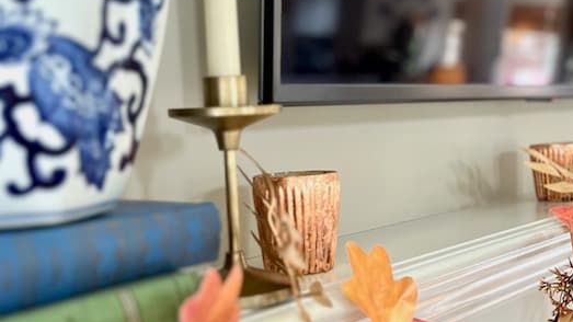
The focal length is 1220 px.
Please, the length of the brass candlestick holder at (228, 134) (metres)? Maybe 0.156 metres.
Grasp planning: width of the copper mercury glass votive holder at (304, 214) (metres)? The copper mercury glass votive holder at (304, 214): about 0.064 metres.
